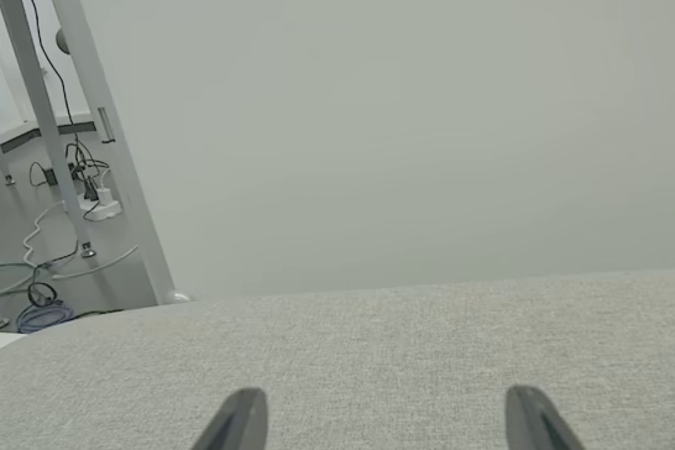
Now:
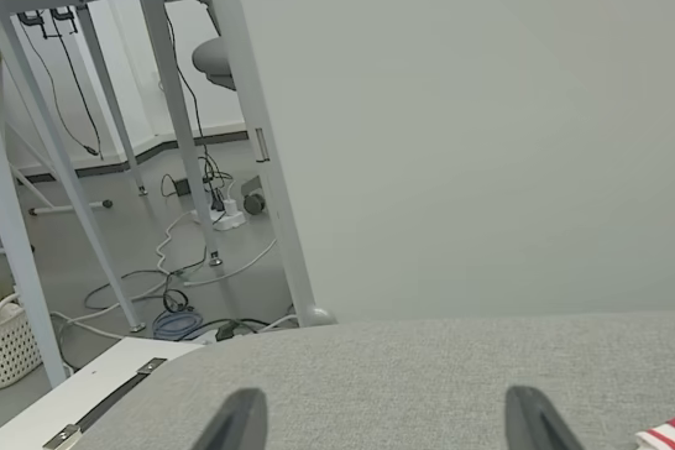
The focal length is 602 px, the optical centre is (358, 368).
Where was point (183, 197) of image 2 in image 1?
[53, 186]
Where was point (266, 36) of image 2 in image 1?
[101, 14]
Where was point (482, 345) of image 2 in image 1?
[305, 316]
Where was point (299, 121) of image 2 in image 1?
[142, 103]
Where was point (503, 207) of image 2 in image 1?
[349, 189]
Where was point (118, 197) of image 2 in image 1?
out of view
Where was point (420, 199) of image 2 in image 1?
[270, 182]
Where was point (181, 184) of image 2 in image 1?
[49, 173]
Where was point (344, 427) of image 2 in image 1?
[160, 397]
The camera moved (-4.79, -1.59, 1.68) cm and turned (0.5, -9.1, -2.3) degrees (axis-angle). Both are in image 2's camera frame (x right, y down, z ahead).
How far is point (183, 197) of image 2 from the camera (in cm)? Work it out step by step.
Match in image 1: (53, 186)
Lens distortion: small
Corrected for the turn = (53, 186) rotated by (-0.5, 9.1, 2.3) degrees = (172, 193)
Disparity in x = 172 − 183 = -11 px
Pixels from centre = 172 − 358 = -186 px
Depth = (focal length × move right − pixels from centre × move ahead) / disparity = (602 × (-4.79) − (-186) × 1.68) / (-11) = (-2883.58 − (-312.48)) / (-11) = -2571.1 / (-11) = 233.7 cm
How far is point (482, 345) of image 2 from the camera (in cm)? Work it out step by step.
Match in image 1: (305, 316)
Lens distortion: small
Corrected for the turn = (305, 316) rotated by (-0.5, 9.1, 2.3) degrees = (403, 321)
Disparity in x = 403 − 482 = -79 px
Pixels from centre = 403 − 358 = 45 px
Depth = (focal length × move right − pixels from centre × move ahead) / disparity = (602 × (-4.79) − 45 × 1.68) / (-79) = (-2883.58 − 75.6) / (-79) = -2959.18 / (-79) = 37.5 cm
